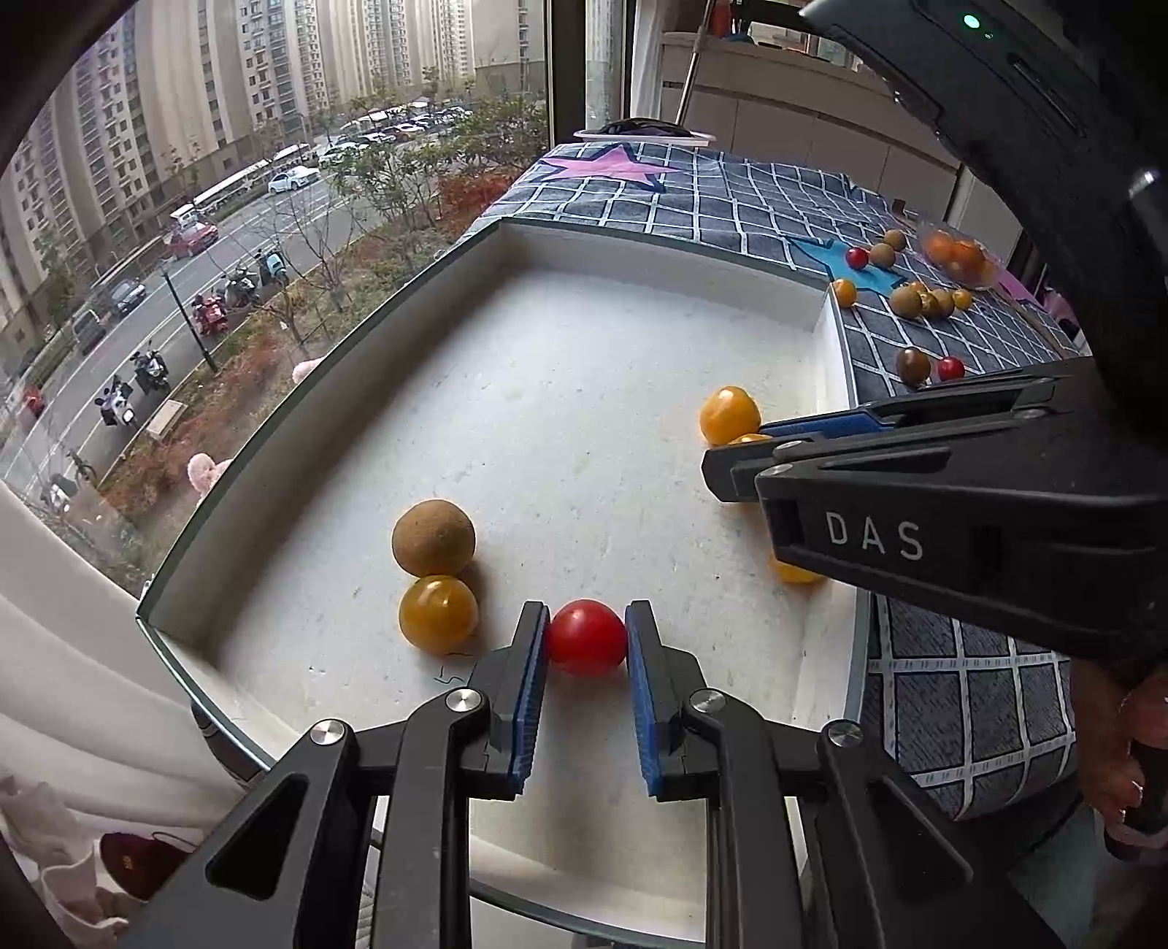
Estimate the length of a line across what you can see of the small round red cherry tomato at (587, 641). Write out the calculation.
Actual span ≈ 2.0 cm
Edge pixels: (587, 599), (587, 676)
Apparent span = 676 - 599 = 77 px
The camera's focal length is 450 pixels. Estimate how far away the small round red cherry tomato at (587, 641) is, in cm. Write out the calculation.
Distance = focal length × actual span / apparent span = 450 × 2.0 / 77 = 11.7 cm
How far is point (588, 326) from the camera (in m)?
0.22
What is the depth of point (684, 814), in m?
0.10
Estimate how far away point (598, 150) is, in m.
0.48
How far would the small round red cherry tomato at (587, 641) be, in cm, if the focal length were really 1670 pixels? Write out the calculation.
Distance = focal length × actual span / apparent span = 1670 × 2.0 / 77 = 43.4 cm
